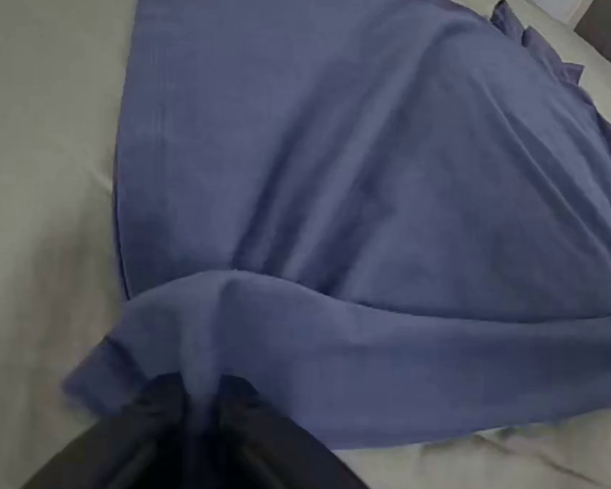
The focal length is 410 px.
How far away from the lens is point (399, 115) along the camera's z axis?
0.904ft

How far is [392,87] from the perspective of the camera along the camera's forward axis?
283mm

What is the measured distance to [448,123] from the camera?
296 mm

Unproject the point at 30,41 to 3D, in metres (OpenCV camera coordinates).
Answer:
(-0.140, -0.108, 0.165)

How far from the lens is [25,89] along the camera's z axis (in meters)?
0.152

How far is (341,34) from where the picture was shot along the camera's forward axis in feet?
0.938

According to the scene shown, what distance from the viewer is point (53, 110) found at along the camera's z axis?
0.153 meters

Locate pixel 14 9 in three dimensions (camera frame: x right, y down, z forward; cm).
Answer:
(-16.3, -13.8, 17.1)

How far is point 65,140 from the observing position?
150 millimetres

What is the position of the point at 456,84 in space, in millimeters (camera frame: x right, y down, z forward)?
(131, -127, 317)

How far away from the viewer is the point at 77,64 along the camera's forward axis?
0.171 m

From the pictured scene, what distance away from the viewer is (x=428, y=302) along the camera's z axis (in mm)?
219
